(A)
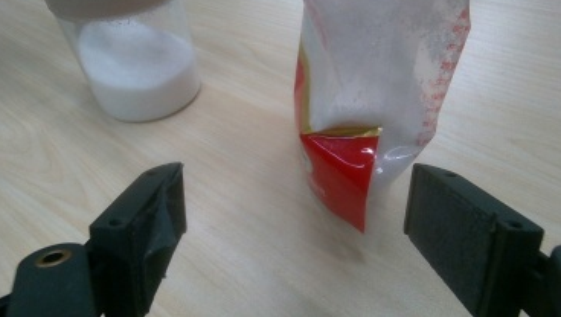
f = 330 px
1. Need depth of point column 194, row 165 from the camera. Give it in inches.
~8.0in.
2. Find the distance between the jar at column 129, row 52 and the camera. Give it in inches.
~7.8in.
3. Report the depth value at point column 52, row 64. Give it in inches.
~11.8in.
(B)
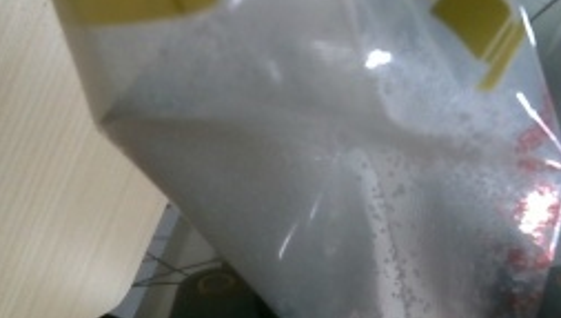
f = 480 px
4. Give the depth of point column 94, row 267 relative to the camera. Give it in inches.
~17.3in.
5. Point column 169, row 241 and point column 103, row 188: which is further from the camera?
Point column 169, row 241.
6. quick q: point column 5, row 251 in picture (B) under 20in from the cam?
Yes.
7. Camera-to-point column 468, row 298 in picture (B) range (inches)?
~2.6in.
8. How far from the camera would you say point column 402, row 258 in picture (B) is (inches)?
~2.7in.
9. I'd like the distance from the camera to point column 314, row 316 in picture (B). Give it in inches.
~2.7in.
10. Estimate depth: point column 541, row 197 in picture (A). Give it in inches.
~7.1in.
